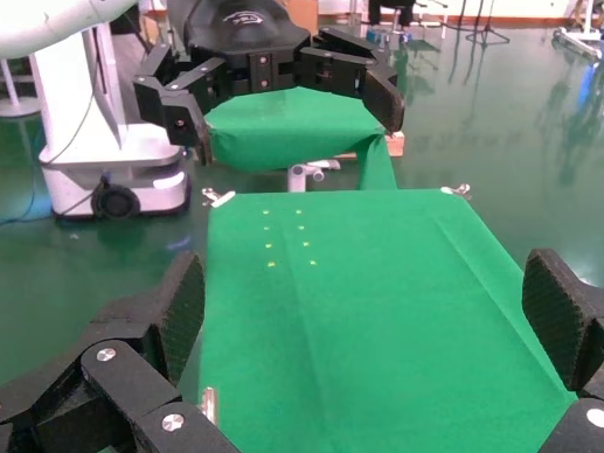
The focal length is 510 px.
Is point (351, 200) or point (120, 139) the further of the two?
point (120, 139)

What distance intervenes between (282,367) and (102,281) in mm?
1146

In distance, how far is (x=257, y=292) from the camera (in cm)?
83.3

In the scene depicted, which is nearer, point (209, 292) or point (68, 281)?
point (209, 292)

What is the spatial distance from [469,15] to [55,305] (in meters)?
4.49

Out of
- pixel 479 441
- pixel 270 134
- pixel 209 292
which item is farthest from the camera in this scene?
pixel 270 134

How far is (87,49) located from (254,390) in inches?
58.17

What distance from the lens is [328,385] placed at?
2.200 ft

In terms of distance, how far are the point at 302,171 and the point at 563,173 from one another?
1.42 m

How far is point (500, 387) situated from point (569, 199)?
1.72 meters

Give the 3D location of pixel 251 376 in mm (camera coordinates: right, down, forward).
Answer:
(-67, 202, 687)

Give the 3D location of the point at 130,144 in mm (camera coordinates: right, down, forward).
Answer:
(-643, -310, 1962)

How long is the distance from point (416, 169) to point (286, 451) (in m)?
1.92

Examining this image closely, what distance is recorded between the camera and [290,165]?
147.0cm

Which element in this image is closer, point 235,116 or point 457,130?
point 235,116

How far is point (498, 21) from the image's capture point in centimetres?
474.4

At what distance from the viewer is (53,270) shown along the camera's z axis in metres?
1.72

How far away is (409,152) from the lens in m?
2.51

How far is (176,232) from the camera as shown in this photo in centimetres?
189.1

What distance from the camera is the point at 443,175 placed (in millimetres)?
2305

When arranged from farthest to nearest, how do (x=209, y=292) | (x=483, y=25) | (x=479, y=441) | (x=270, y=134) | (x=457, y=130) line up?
(x=483, y=25), (x=457, y=130), (x=270, y=134), (x=209, y=292), (x=479, y=441)

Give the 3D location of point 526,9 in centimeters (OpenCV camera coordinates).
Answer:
(212.3, -205.2, 470.8)

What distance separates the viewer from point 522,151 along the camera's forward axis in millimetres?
2498
